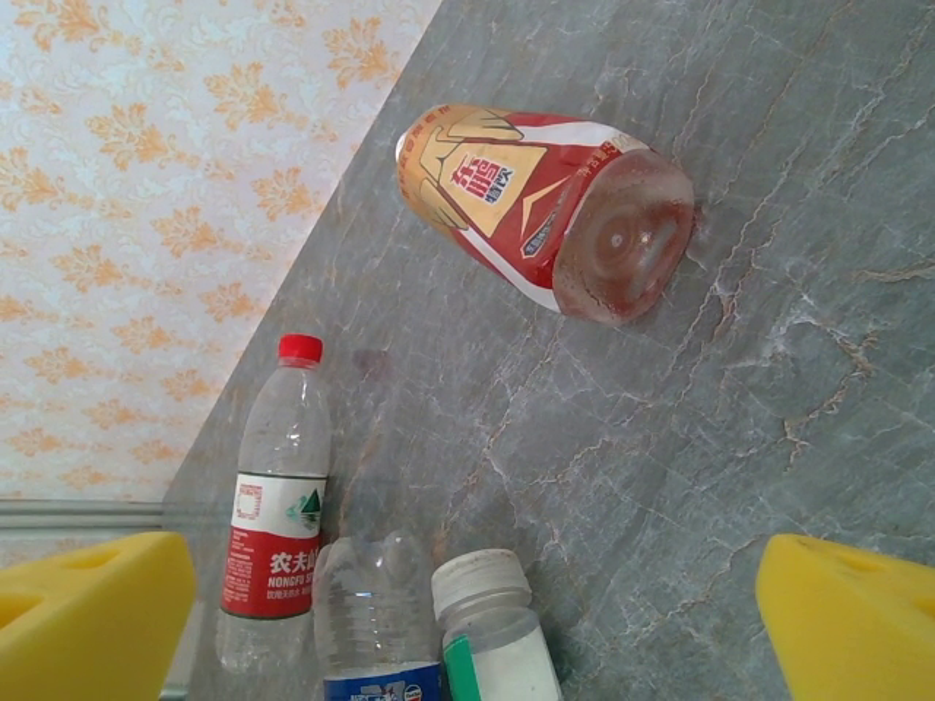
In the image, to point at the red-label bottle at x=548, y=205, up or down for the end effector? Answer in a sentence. Seen from the hand camera, aiming at the red-label bottle at x=548, y=205 calls for a shift up.
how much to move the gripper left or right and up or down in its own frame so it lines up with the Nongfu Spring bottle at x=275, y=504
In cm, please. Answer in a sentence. The sideways and vertical offset from the gripper's axis to the Nongfu Spring bottle at x=275, y=504 is 13.1 centimetres to the left and 18.5 centimetres down.
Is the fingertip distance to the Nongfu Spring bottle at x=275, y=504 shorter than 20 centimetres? No
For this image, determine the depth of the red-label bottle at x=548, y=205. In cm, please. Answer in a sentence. The z-distance from the camera to the red-label bottle at x=548, y=205 is 20.5 centimetres.
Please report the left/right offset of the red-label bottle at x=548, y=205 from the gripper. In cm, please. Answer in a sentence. Relative to the jaws, the side-to-side position of the red-label bottle at x=548, y=205 is 2.7 centimetres to the right.
